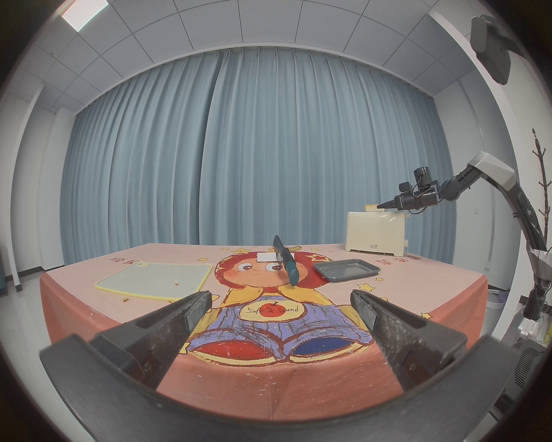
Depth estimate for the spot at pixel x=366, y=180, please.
122.8 centimeters

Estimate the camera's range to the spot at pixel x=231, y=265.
41.6 centimeters

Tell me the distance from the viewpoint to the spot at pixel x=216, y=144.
115.5 centimeters

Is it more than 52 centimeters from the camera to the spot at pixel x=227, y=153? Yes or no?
yes

